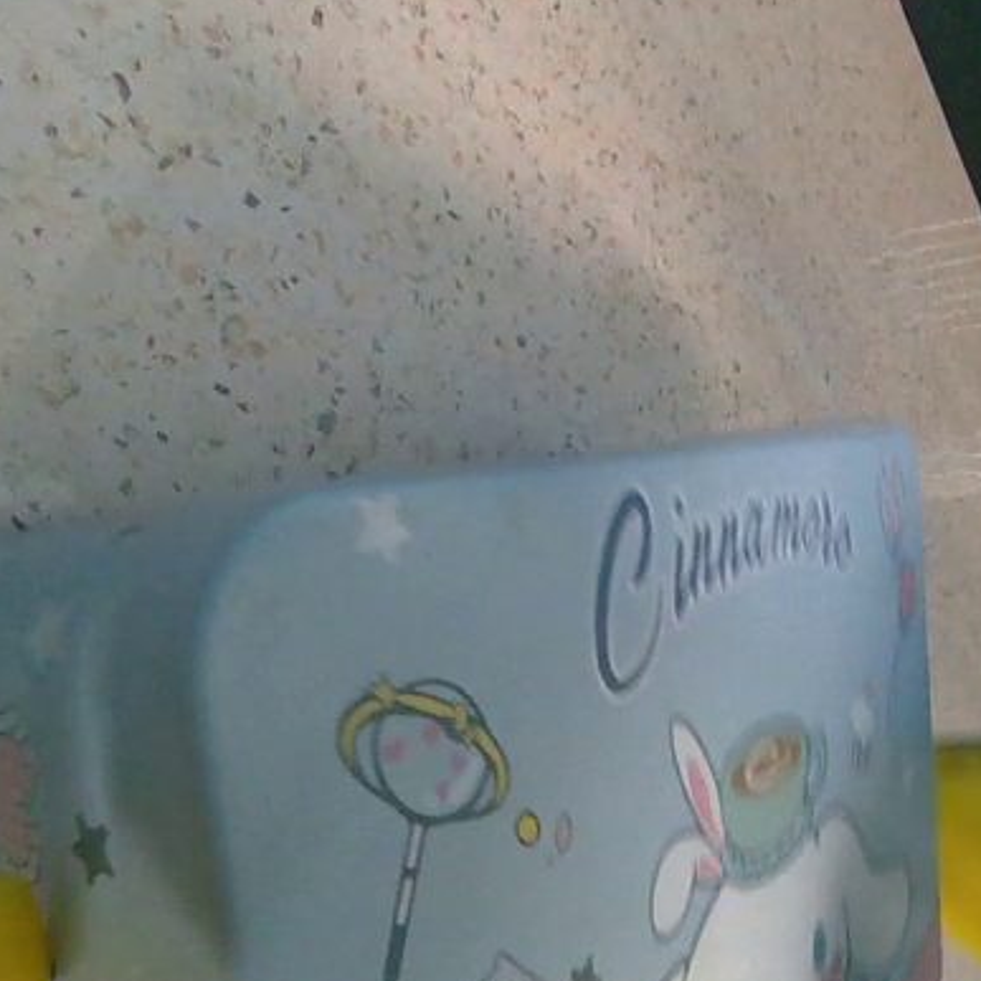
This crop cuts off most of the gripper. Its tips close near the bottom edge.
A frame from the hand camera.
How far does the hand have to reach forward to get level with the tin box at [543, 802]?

It's 10 mm.

